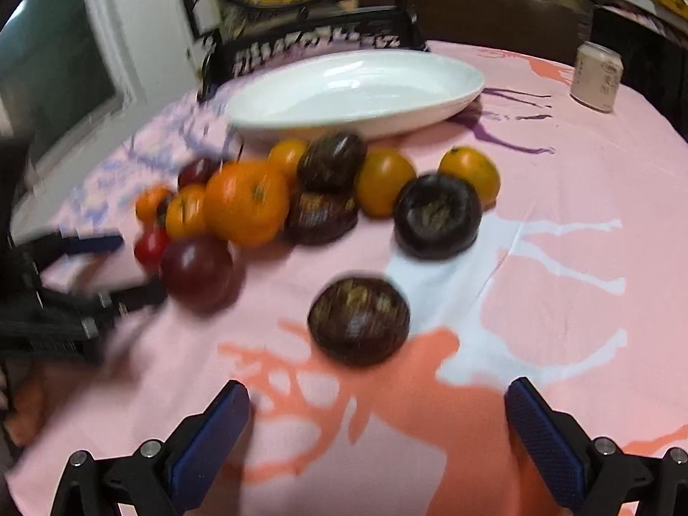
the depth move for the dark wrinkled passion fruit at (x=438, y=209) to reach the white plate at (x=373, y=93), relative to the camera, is farther
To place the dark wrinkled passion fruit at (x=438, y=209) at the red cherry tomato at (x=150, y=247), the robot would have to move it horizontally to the left in the image.
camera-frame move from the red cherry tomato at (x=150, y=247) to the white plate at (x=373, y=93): 13.8cm to the right, 18.5cm up and 12.7cm forward
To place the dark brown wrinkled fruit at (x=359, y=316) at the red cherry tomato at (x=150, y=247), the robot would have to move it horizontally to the left in the image.
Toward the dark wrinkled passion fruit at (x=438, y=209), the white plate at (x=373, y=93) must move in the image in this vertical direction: down.
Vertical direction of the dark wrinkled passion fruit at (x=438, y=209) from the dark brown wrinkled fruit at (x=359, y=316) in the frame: up
